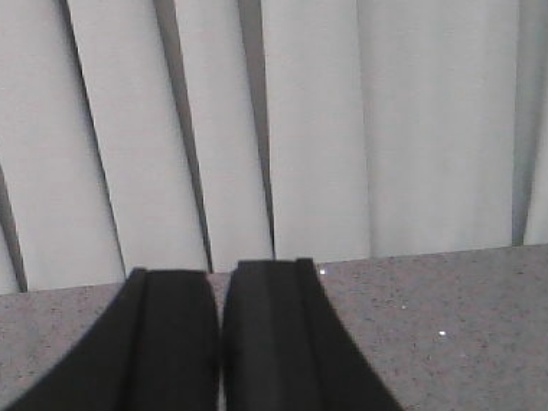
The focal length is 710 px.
(1) need distance point (444, 351) to point (172, 173)
(Unit: cm)
Solution: 26.8
(2) Depth reading at point (545, 77) in cm?
Solution: 63.6
(3) Estimate the distance between the camera and point (111, 20). (Unit: cm)
Solution: 55.9
(4) Give me the difference in range between point (172, 173) and point (42, 387), the first being farther. (Unit: cm)
Solution: 55.7
(5) What's the depth of point (495, 49) in this frame in cm?
Solution: 61.4
(6) Find the depth of point (114, 54). (Unit: cm)
Solution: 57.2
(7) Compute the norm of the vector from point (495, 49) to point (545, 77). (Unit: cm)
Solution: 5.7
(8) need distance point (111, 20) to point (42, 387)
(Unit: cm)
Solution: 52.1
